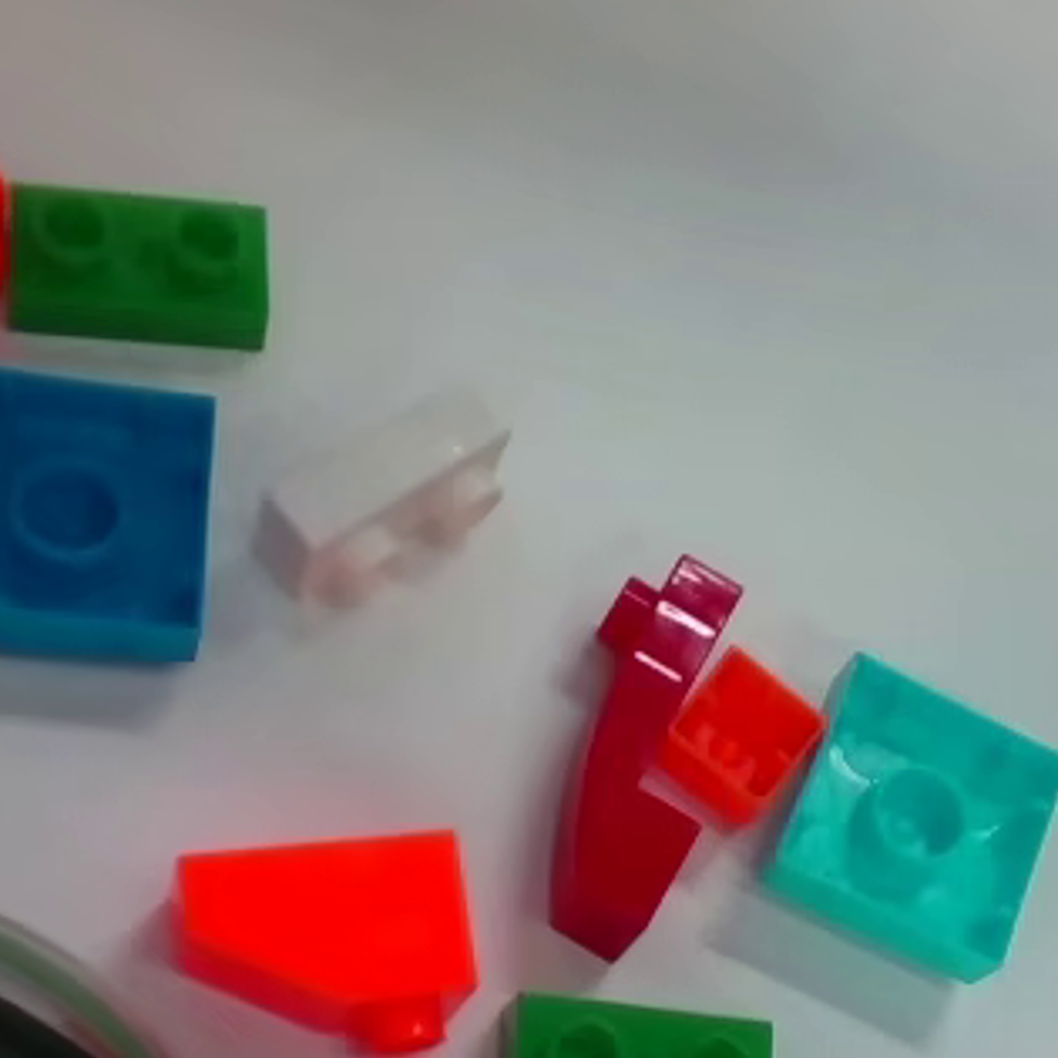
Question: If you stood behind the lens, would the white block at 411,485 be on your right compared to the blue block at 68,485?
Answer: Yes

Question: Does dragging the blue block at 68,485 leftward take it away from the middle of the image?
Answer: Yes

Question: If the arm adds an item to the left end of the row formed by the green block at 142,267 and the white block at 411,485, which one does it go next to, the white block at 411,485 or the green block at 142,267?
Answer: The green block

